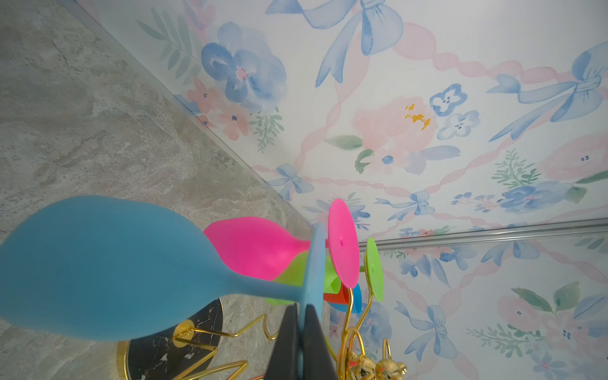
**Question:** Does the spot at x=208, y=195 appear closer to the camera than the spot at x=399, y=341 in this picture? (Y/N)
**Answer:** Y

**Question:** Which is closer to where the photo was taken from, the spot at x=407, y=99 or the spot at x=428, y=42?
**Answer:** The spot at x=428, y=42 is closer.

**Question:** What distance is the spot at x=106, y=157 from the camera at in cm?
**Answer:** About 30.4 centimeters.

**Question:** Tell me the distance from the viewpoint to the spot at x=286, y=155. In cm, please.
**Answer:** Depth: 55.1 centimeters.

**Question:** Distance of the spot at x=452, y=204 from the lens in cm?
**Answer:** The depth is 66.4 centimeters.

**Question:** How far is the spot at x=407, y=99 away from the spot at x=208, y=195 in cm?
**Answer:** ~43.2 centimeters

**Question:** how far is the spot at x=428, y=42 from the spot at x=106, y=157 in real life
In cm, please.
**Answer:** Roughly 50.6 centimeters in a straight line.

